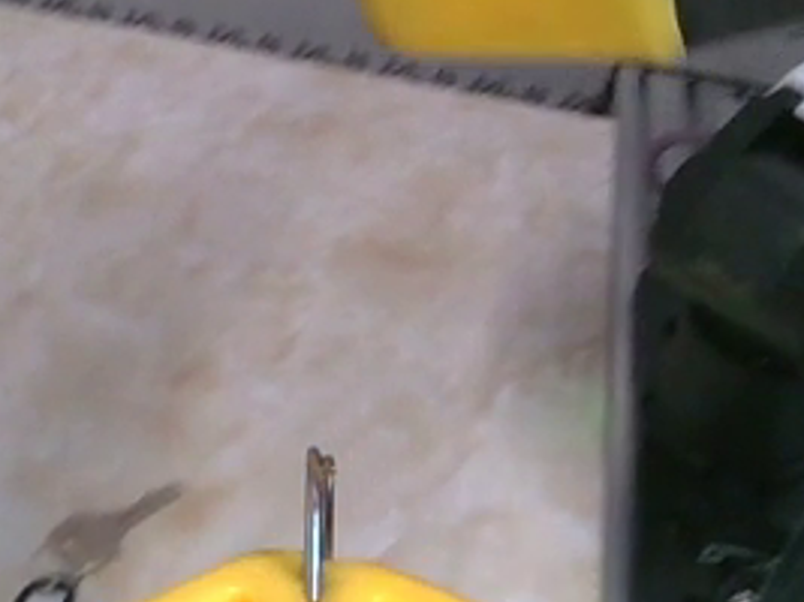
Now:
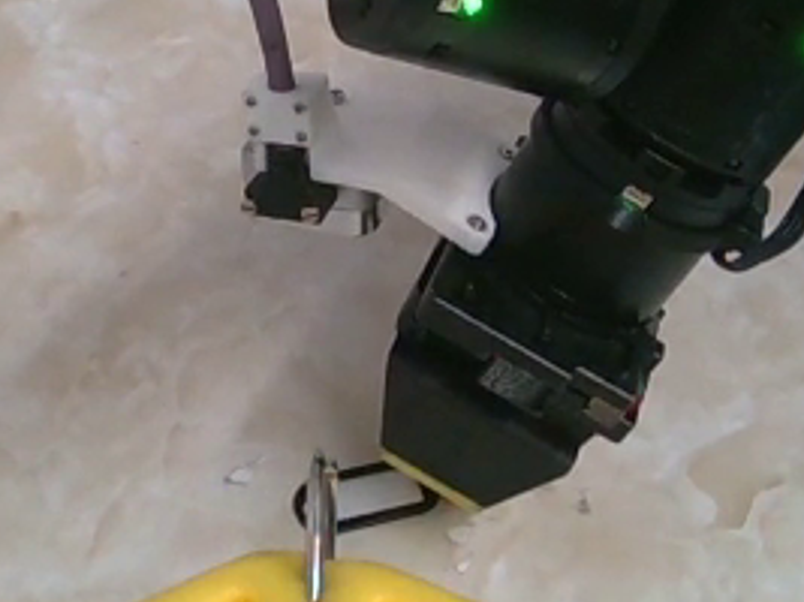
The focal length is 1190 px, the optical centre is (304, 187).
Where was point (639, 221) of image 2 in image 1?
moved
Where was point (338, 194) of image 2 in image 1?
moved
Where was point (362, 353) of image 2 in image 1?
[17, 543]
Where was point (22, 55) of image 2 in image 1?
out of view
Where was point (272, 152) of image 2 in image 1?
moved
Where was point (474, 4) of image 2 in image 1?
moved
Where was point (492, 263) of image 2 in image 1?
moved
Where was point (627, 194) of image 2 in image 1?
moved
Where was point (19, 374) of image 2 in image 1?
out of view
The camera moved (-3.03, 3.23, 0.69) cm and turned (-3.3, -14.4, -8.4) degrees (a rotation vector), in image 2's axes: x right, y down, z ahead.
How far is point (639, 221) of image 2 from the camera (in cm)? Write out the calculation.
Same point in image 1: it moved, so can't triangulate
Depth ≈ 27.9 cm
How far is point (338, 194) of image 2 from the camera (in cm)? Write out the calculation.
Same point in image 1: it moved, so can't triangulate
Depth ≈ 33.0 cm
